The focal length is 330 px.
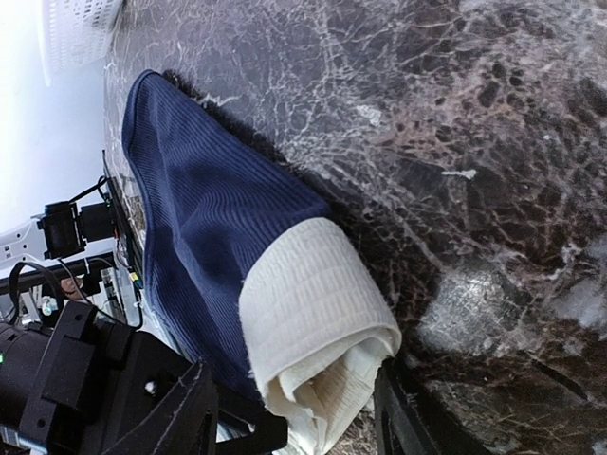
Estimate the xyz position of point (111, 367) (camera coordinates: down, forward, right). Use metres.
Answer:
(0.059, 0.114, -0.077)

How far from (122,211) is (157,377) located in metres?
0.41

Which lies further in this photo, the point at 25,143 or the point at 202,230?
the point at 25,143

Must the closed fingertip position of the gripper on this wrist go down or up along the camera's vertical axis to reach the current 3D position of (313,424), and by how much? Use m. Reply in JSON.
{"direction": "down", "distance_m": 0.021}

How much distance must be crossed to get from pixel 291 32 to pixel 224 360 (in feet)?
0.51

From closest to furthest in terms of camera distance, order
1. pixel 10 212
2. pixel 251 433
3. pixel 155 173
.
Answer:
pixel 251 433 → pixel 155 173 → pixel 10 212

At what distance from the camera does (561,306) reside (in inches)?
1.96

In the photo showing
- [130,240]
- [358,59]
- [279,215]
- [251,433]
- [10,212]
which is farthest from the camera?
[10,212]

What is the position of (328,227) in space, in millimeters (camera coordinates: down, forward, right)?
(0, 89, 9)

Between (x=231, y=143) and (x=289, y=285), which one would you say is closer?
(x=289, y=285)

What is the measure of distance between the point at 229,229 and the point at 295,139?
0.04 meters

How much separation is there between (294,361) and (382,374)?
0.096 ft

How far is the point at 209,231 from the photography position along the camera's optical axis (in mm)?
138

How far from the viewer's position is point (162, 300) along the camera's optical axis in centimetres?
19.6

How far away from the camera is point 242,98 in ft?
0.42

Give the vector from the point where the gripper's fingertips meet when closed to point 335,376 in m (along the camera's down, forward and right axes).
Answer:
(-0.003, 0.005, 0.013)

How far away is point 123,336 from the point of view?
0.12m

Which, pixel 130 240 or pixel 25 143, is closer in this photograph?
pixel 130 240

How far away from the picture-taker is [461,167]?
0.210 ft

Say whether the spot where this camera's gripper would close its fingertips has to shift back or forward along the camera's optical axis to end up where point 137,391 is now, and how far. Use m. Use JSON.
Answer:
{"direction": "forward", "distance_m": 0.018}

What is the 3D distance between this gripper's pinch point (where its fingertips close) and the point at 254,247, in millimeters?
49

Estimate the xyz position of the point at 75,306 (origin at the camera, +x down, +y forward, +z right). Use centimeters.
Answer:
(3.2, 11.0, -9.0)

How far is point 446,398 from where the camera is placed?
77mm

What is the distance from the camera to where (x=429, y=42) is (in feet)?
0.20

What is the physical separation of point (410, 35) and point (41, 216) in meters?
0.53

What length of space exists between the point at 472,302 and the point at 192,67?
0.17 m

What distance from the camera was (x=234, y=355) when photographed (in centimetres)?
15.6
